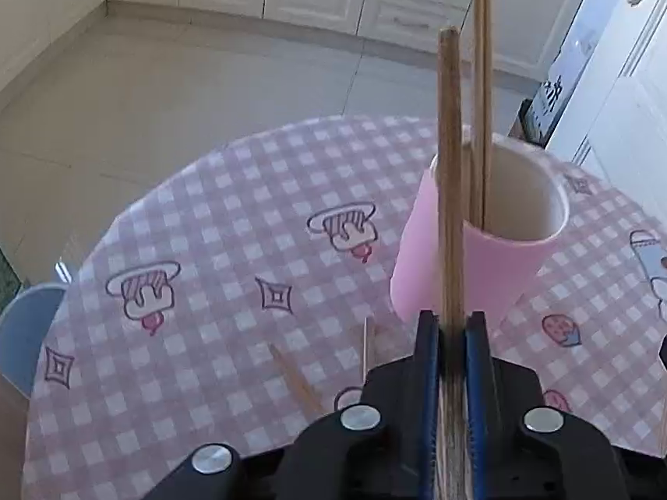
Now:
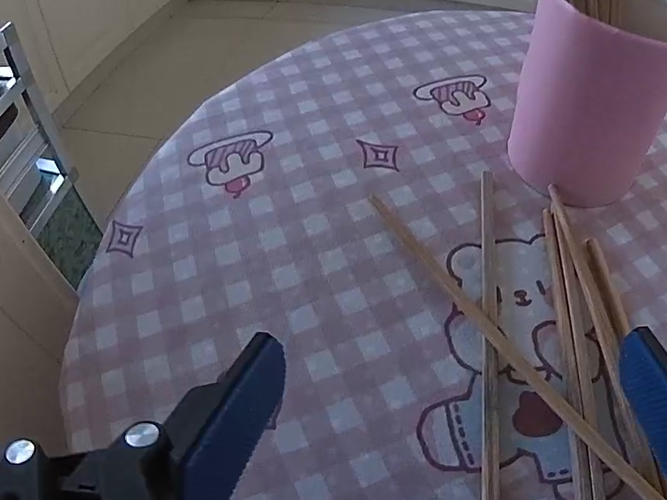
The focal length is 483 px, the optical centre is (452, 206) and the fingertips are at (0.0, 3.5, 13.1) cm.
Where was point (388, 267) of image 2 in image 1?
[285, 409]
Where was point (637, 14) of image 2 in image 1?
[509, 199]
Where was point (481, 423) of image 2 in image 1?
out of view
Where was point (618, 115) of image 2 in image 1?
[482, 291]
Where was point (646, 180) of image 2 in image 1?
[515, 316]
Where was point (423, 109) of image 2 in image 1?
[315, 243]
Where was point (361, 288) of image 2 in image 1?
[265, 428]
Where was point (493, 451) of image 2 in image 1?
out of view
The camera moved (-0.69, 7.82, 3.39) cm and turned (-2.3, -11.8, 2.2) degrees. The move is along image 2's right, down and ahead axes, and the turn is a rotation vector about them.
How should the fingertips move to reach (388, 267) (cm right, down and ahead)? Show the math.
Same point in image 1: (285, 409)
Lens distortion: too large to triangulate
Depth ~ 22.6 cm
Right of the camera = (x - centre x) * depth / focal length = (388 - 452) * 22.6 / 483 = -3.0 cm
Down from the camera = (y - centre y) * depth / focal length = (267 - 206) * 22.6 / 483 = 2.9 cm
From the fingertips = (right, down, depth) - fingertips = (-3.0, 2.9, 22.6) - (0.0, 3.5, 13.1) = (-3.0, -0.6, 9.5) cm
If I closed now, would that point be between the fingertips? no
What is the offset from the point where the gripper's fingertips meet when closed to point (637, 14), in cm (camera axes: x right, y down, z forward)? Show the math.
Same point in image 1: (509, 199)
Lens distortion: too large to triangulate
Depth ~ 24.1 cm
Right of the camera ~ 10.3 cm
Down from the camera ~ -10.7 cm
From the fingertips = (right, down, depth) - fingertips = (10.3, -10.7, 24.1) - (0.0, 3.5, 13.1) = (10.3, -14.2, 11.0) cm
If I closed now, would that point be between the fingertips? no
